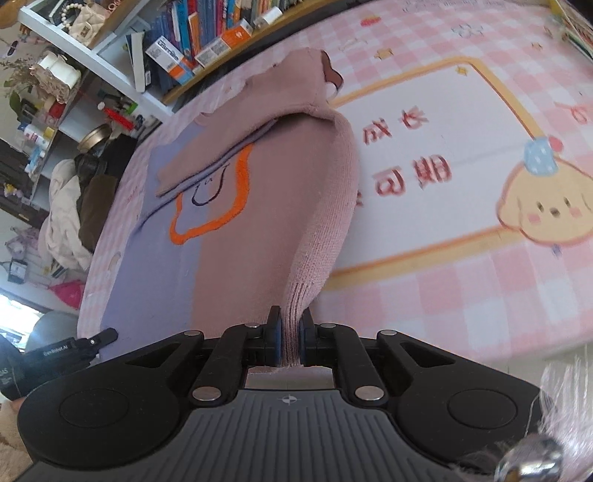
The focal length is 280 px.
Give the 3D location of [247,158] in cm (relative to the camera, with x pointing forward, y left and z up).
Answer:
(30.3, 4.6, 10.2)

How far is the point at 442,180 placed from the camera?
17.5cm

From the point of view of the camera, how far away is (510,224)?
0.446 feet

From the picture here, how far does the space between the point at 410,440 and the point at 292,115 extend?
0.310 m

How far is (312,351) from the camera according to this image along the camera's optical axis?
3.49 inches

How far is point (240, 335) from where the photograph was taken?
0.088 metres

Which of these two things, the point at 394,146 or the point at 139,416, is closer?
the point at 139,416

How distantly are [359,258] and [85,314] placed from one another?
612 mm

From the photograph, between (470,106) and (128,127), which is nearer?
(470,106)

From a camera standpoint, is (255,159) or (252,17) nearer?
(255,159)

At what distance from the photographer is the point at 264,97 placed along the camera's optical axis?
1.089 ft

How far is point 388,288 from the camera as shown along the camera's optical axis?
0.172 meters

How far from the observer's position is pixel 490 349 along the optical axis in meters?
0.119

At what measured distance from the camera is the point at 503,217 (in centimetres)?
14.0

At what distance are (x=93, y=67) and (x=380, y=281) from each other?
783 millimetres

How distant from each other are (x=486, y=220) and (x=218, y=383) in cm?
17.8

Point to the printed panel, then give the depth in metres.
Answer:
[445,148], 0.182 metres

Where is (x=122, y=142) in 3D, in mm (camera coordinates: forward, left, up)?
(729, 529, 337)
